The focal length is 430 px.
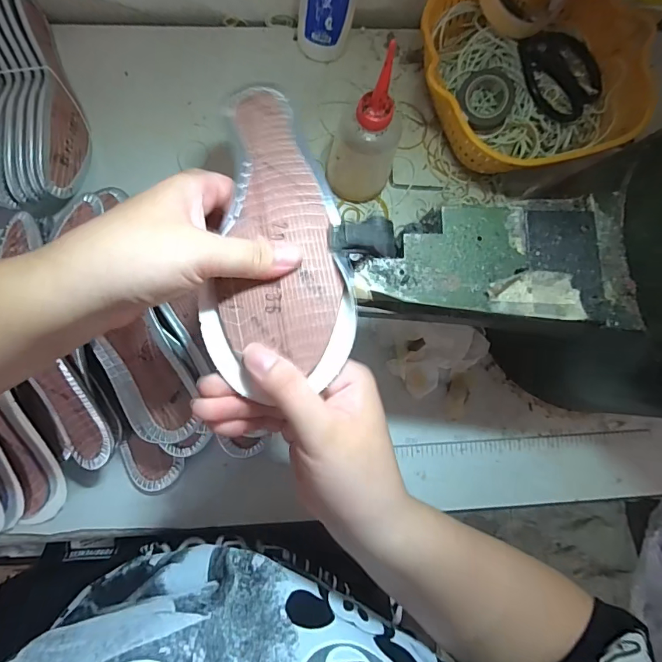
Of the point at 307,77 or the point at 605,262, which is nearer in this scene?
the point at 605,262

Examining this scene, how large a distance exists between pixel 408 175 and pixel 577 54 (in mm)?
209

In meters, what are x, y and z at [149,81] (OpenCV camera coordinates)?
(-0.196, -0.270, 0.436)

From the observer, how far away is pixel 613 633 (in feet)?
0.948

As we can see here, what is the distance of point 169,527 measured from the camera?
405 mm

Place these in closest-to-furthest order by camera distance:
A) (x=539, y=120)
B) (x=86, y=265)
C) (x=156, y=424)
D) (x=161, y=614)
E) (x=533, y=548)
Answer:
(x=86, y=265)
(x=161, y=614)
(x=156, y=424)
(x=539, y=120)
(x=533, y=548)

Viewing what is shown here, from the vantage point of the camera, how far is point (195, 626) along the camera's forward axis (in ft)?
0.803

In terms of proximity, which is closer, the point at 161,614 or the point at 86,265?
the point at 86,265

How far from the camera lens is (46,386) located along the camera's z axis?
35.2 centimetres

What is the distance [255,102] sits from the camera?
0.995 feet

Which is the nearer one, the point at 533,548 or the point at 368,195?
the point at 368,195

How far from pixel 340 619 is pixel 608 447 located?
0.344 m

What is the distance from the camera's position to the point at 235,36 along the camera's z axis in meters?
0.451

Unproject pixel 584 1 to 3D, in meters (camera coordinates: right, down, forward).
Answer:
(0.254, -0.332, 0.428)

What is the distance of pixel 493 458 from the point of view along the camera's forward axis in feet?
1.460

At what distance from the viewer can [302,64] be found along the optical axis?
45.5cm

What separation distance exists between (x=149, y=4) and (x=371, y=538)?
20.91 inches

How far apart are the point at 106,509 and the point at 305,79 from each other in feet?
1.585

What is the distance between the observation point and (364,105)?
1.108 ft

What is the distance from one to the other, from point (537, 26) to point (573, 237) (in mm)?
273

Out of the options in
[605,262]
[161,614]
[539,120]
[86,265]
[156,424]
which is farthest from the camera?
[539,120]

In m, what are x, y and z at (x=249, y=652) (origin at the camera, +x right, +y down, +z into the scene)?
(-0.048, 0.185, 0.257)

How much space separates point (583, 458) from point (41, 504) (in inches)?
20.31
